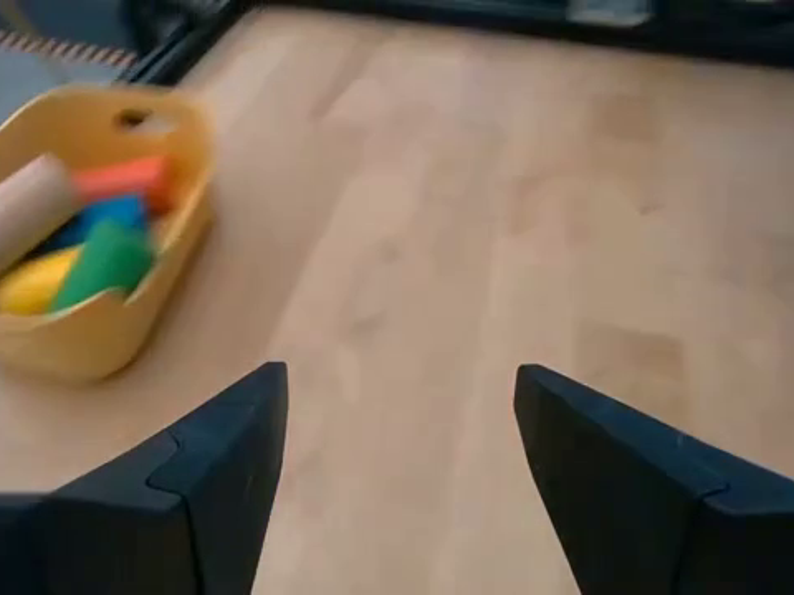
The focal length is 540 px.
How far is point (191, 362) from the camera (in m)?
0.249
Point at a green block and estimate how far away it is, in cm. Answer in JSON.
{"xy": [114, 258], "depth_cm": 22.4}
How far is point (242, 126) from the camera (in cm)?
37.1
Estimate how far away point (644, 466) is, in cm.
6.7
